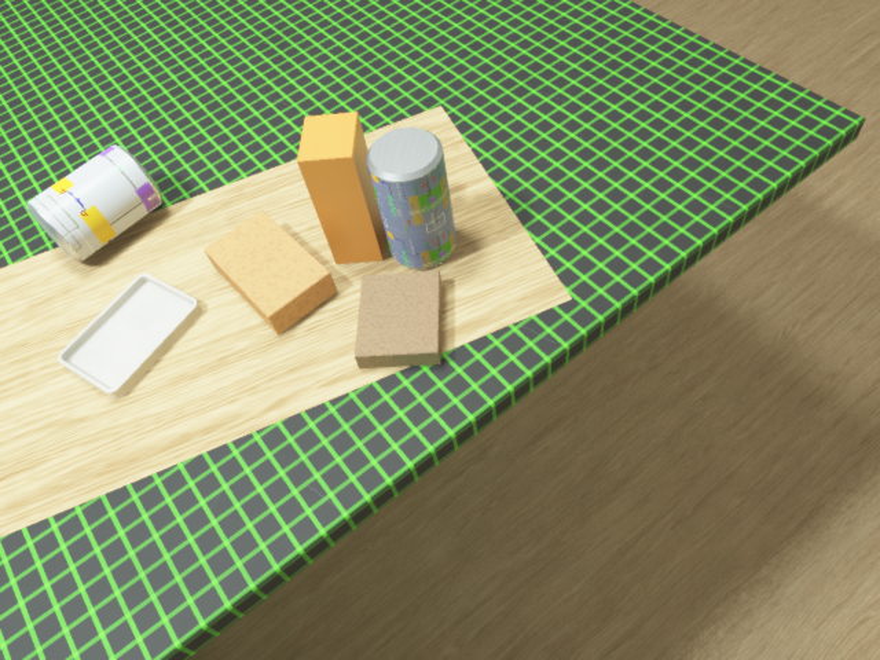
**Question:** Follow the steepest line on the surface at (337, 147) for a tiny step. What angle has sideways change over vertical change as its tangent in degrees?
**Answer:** 90

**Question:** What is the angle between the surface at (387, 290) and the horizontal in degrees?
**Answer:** 0

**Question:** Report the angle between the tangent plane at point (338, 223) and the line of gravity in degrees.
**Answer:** 0

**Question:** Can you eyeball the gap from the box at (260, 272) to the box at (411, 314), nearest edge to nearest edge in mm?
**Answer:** 28

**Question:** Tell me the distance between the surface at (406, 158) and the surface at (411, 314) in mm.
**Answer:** 134

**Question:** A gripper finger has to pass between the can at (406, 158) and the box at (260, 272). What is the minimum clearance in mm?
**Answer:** 63

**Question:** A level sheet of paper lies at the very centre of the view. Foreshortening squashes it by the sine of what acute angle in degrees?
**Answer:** 55

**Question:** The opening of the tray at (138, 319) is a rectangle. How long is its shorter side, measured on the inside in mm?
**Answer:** 75

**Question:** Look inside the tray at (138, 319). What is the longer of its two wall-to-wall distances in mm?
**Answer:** 110

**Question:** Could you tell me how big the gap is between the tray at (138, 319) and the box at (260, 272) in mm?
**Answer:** 36

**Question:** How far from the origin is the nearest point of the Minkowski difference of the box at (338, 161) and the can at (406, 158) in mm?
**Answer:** 7

